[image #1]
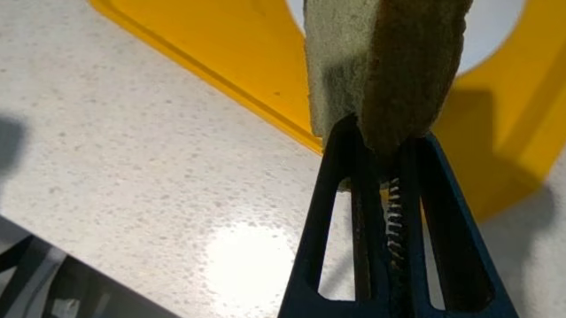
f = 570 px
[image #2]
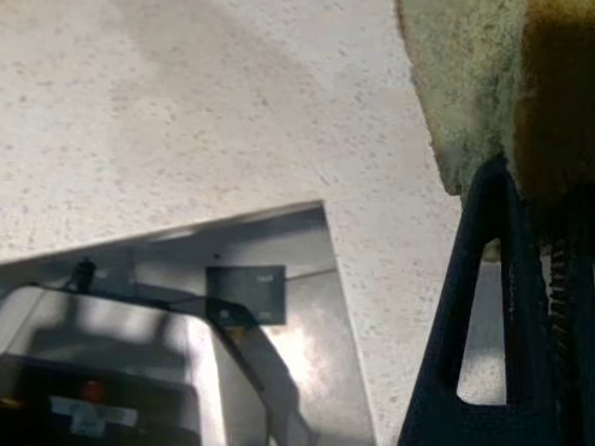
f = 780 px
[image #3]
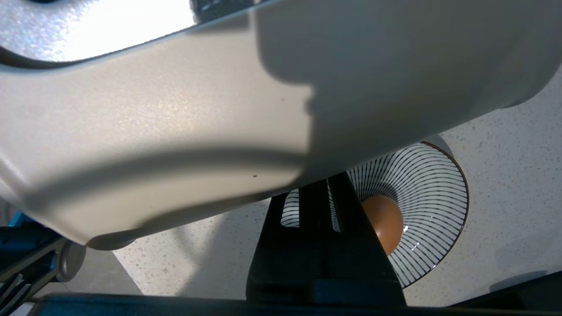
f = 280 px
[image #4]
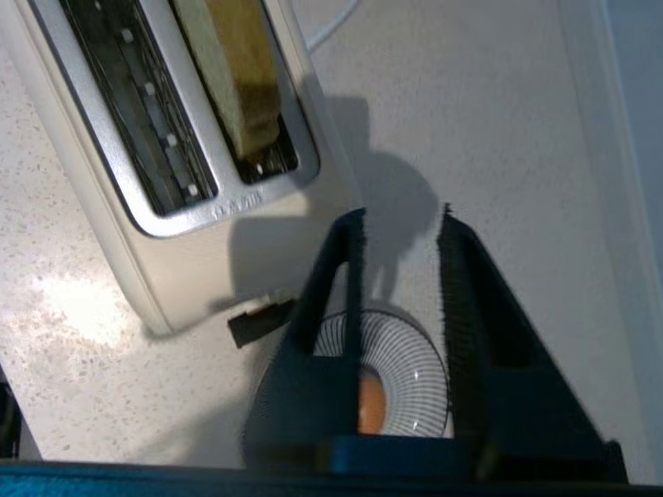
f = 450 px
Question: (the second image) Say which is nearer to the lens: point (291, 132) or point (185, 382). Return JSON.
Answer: {"estimate": "point (291, 132)"}

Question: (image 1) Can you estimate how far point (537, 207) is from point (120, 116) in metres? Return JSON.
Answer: {"estimate_m": 0.354}

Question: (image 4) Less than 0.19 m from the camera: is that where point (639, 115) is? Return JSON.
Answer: {"estimate": false}

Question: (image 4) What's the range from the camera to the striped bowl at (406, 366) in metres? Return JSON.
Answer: {"estimate_m": 0.410}

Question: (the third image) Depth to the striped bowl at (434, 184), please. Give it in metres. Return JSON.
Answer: {"estimate_m": 0.254}

